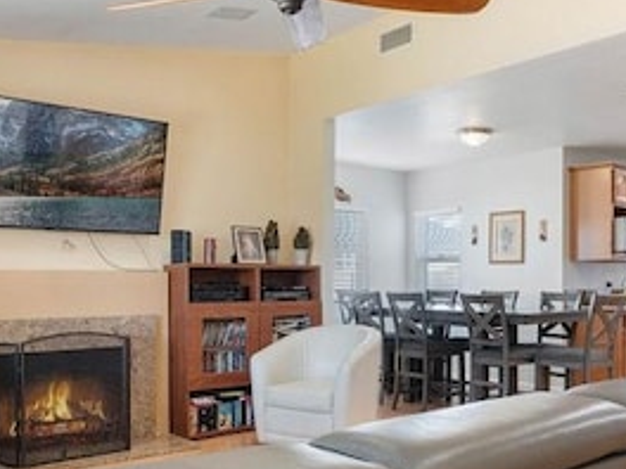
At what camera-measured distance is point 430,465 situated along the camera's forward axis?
4.35 feet

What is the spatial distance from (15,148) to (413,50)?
101 inches

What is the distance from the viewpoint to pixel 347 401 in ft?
14.2

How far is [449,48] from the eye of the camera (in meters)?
4.70

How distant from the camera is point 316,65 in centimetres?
587

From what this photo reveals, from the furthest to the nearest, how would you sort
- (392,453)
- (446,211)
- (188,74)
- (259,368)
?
(446,211), (188,74), (259,368), (392,453)

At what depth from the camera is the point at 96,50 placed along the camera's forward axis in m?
5.36

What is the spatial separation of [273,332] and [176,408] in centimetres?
86

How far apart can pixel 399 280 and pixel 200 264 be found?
429 cm

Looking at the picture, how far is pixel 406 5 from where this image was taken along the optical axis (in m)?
3.22

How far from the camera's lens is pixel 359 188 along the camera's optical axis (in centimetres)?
888

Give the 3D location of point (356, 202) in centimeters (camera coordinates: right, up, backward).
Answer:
(53, 36, -885)

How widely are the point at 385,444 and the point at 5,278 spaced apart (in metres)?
4.02

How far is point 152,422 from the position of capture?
17.4ft

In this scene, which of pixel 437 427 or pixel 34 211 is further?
pixel 34 211

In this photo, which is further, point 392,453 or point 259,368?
point 259,368

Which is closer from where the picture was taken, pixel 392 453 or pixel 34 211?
pixel 392 453

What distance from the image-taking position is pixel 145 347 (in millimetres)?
5307

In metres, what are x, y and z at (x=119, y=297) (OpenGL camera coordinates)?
(-1.28, -0.43, -5.25)

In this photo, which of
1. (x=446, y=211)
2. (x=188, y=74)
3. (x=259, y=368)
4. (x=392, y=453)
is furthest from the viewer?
(x=446, y=211)

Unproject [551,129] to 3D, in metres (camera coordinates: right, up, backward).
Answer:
(2.02, 0.88, -6.39)

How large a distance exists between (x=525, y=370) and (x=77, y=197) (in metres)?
4.45

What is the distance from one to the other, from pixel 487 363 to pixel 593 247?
219 cm
